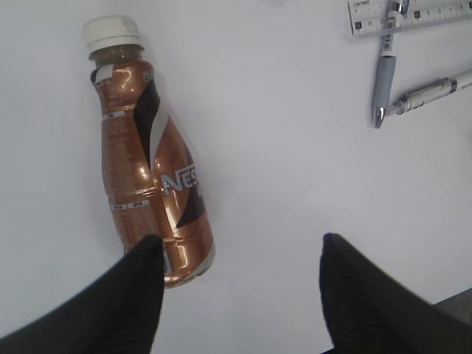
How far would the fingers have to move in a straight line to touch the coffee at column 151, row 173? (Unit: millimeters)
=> 106
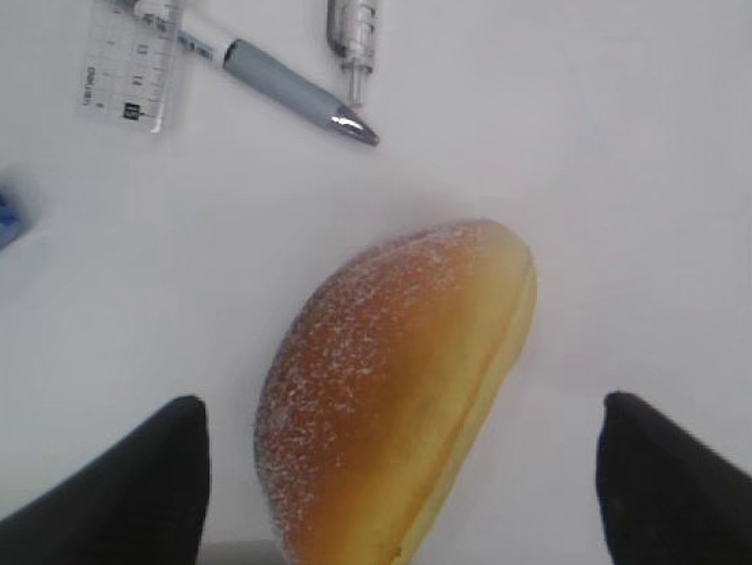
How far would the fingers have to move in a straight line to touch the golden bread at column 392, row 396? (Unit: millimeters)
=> 48
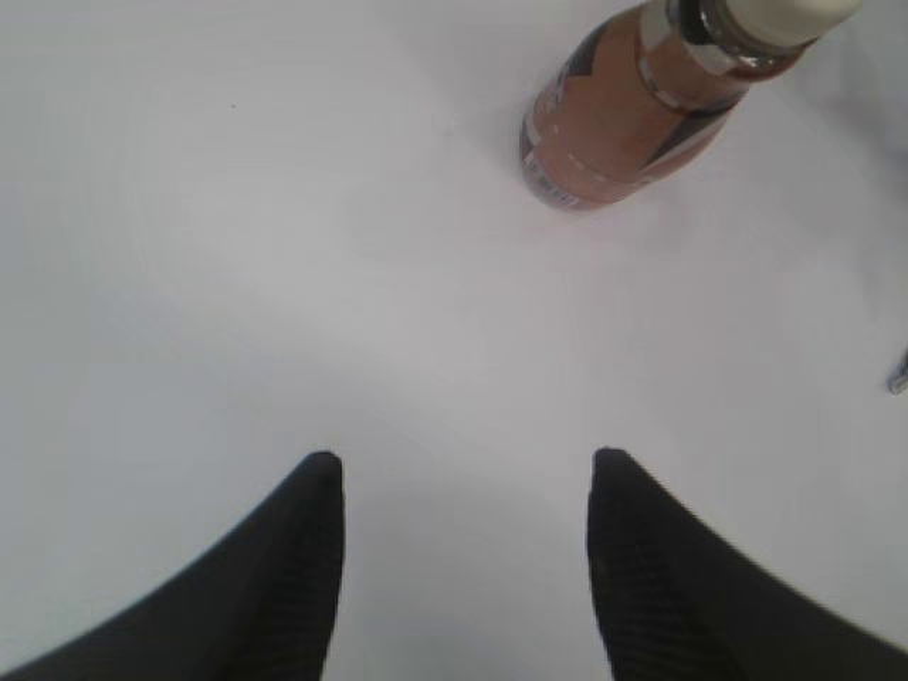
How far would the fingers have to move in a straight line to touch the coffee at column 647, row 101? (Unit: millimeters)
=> 142
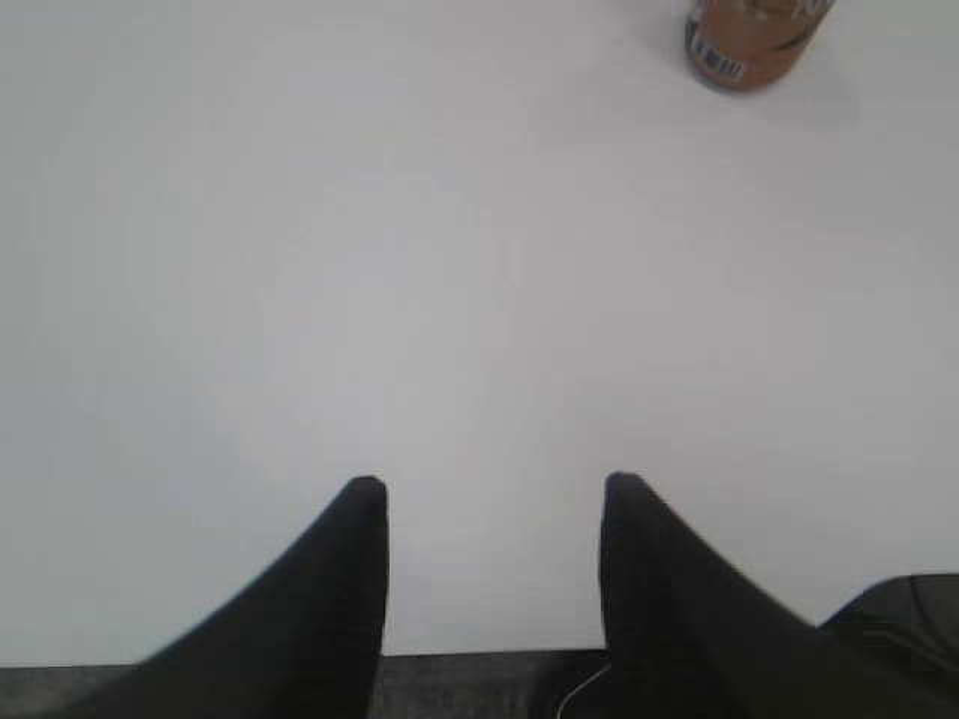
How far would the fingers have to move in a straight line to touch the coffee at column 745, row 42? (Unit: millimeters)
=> 283
